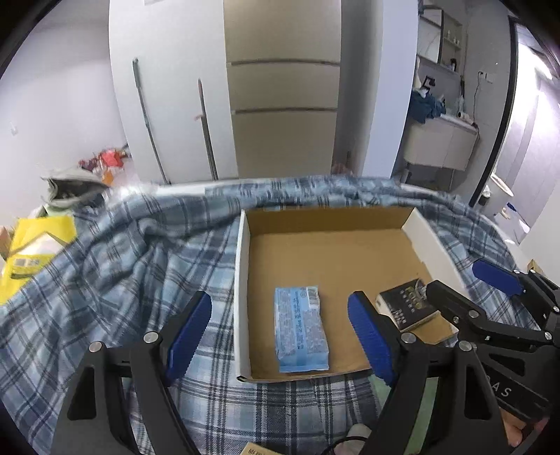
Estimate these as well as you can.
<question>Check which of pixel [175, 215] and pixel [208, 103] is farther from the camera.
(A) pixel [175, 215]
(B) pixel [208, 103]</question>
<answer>B</answer>
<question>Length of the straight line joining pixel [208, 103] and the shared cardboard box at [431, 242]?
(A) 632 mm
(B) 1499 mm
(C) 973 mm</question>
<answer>B</answer>
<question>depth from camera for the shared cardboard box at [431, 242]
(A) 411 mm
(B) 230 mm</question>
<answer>B</answer>
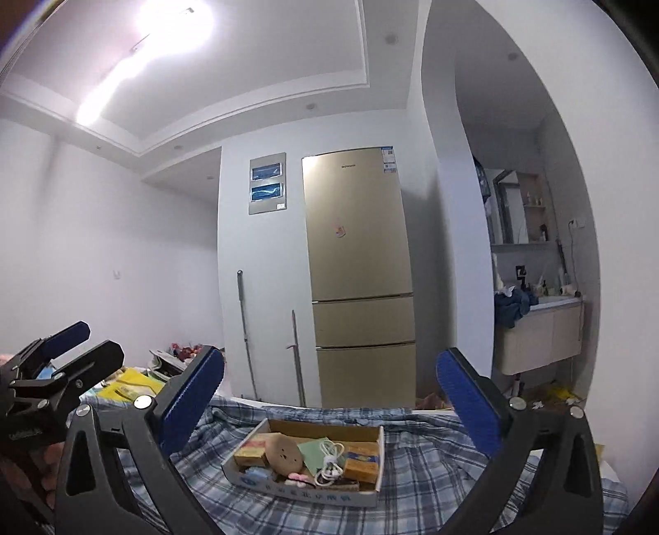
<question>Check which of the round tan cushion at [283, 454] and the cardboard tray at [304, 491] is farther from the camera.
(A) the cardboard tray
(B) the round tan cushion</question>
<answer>B</answer>
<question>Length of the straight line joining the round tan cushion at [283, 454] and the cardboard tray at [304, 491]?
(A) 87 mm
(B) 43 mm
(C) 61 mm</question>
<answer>A</answer>
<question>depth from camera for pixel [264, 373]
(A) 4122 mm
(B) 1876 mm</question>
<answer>B</answer>
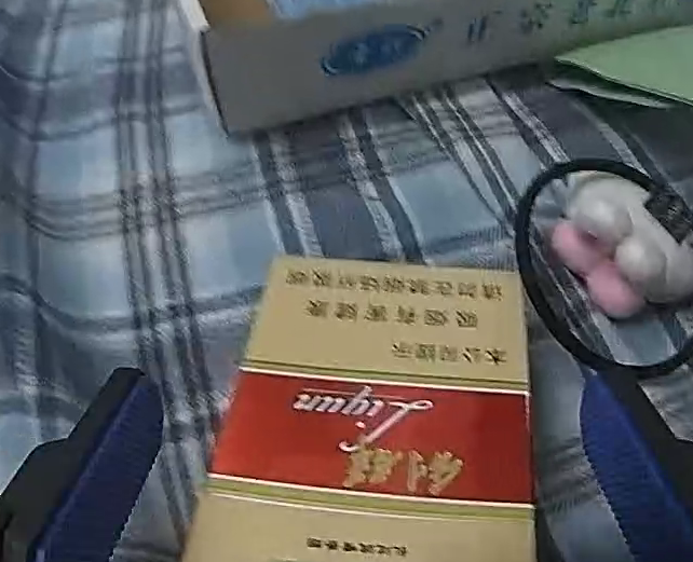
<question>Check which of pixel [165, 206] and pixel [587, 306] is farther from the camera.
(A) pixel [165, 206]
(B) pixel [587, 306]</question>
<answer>A</answer>
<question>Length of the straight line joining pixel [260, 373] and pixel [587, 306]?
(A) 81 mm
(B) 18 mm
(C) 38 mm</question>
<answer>A</answer>
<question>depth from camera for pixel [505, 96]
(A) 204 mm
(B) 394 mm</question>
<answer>A</answer>
